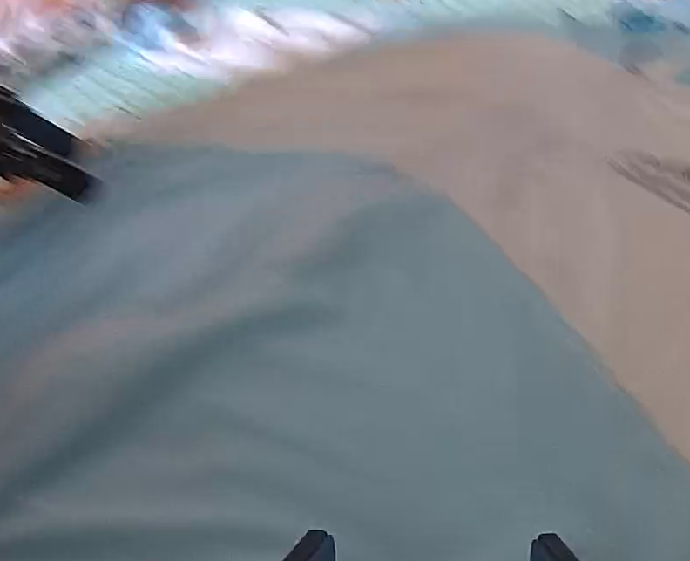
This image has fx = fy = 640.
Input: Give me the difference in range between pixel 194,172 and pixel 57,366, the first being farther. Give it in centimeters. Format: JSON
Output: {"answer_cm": 11.7}
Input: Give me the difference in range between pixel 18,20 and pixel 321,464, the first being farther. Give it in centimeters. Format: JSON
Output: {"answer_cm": 50.9}
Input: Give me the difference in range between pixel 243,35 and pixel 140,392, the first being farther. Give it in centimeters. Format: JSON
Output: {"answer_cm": 40.4}
